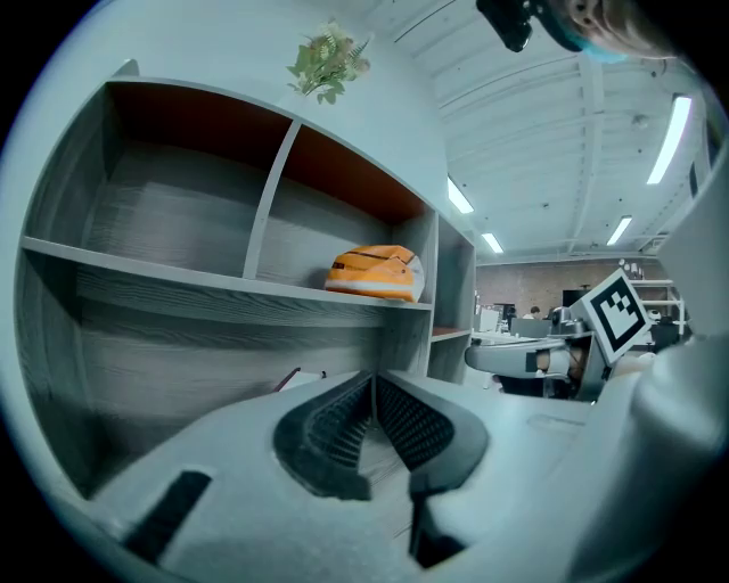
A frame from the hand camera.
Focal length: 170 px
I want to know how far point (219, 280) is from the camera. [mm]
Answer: Point (219, 280) sits about 122 millimeters away.
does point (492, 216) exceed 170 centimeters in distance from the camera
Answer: yes
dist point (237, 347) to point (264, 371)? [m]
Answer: 0.06 meters
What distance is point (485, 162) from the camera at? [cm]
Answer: Around 159 centimeters.
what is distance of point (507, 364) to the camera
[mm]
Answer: Its depth is about 134 millimeters.
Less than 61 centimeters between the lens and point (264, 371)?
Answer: yes
